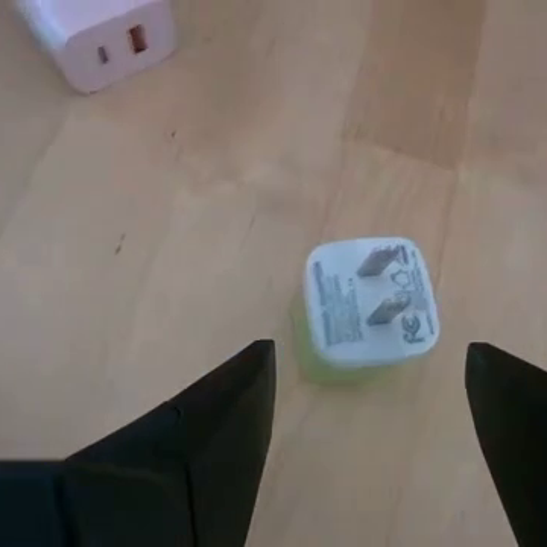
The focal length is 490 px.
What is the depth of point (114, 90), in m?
0.18
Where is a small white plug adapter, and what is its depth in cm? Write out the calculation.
Pixel: (107, 38)
Edges: (44, 46), (175, 46)
Apparent size = 175 - 44 = 131 px
Actual size: about 4.4 cm
Distance from the camera = focal length * actual size / apparent size = 490 * 4.4 / 131 = 16.5 cm
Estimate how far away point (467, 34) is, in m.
0.21
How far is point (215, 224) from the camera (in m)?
0.16
